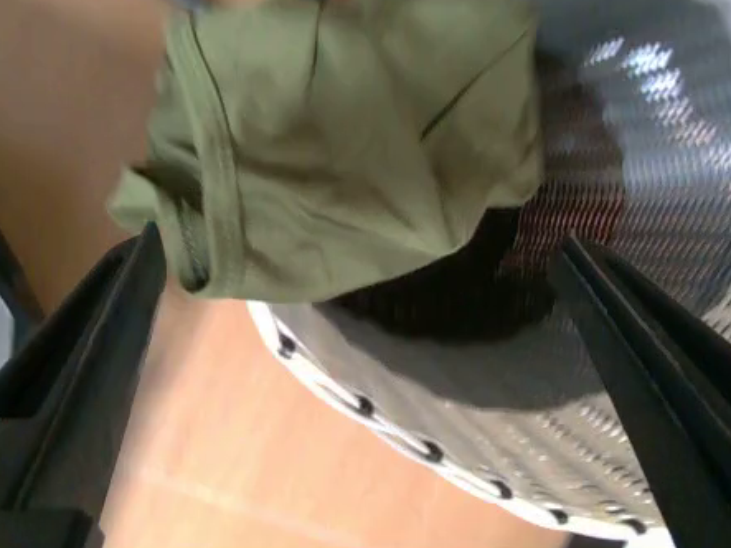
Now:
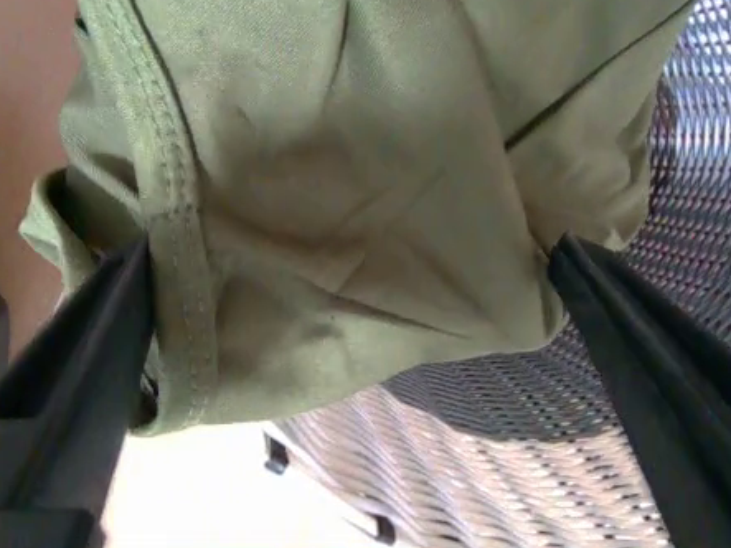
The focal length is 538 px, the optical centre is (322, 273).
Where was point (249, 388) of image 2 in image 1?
[271, 294]
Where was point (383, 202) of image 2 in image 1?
[358, 161]
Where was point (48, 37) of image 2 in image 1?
[99, 101]
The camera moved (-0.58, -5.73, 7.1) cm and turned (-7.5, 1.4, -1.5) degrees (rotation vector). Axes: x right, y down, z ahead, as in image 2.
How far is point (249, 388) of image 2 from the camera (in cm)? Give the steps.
In image 1: (271, 294)
Lens distortion: small
Without the rotation = (271, 294) rotated by (7.5, -1.4, 1.5) degrees = (258, 222)
Shift in y = 222 - 388 = -166 px
Pixels from centre = 222 - 273 = -51 px
Depth = (focal length × move down - pixels from centre × move ahead) / shift = (538 × (-5.73) - (-51) × 7.1) / (-166) = (-3082.74 - (-362.1)) / (-166) = -2720.64 / (-166) = 16.4 cm
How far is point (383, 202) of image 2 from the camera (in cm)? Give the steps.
In image 1: (358, 161)
Lens distortion: small
Without the rotation = (358, 161) rotated by (7.5, -1.4, 1.5) degrees = (350, 86)
Shift in y = 86 - 202 = -116 px
Pixels from centre = 86 - 273 = -187 px
Depth = (focal length × move down - pixels from centre × move ahead) / shift = (538 × (-5.73) - (-187) × 7.1) / (-116) = (-3082.74 - (-1327.7)) / (-116) = -1755.04 / (-116) = 15.1 cm
